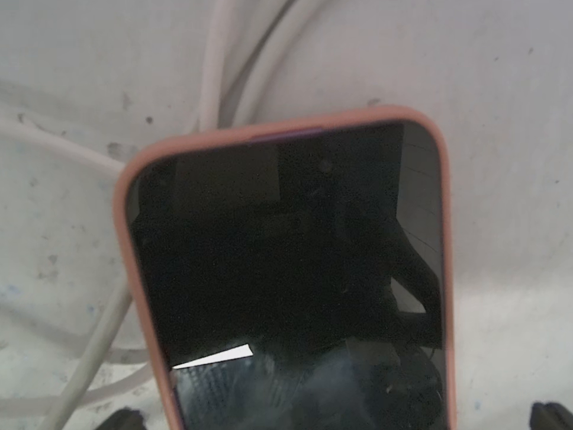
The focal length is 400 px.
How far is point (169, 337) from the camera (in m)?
0.089
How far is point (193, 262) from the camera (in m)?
0.086
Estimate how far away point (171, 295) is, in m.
0.087
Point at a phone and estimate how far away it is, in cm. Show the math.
Position in the image: (285, 225)
Endpoints: (145, 336), (452, 327)
Size in pixels = sqrt((452 - 145)**2 + (336 - 327)**2) = 307 px
True size ~ 7.3 cm
Distance = focal length * true size / size in pixels = 400 * 7.3 / 307 = 9.5 cm
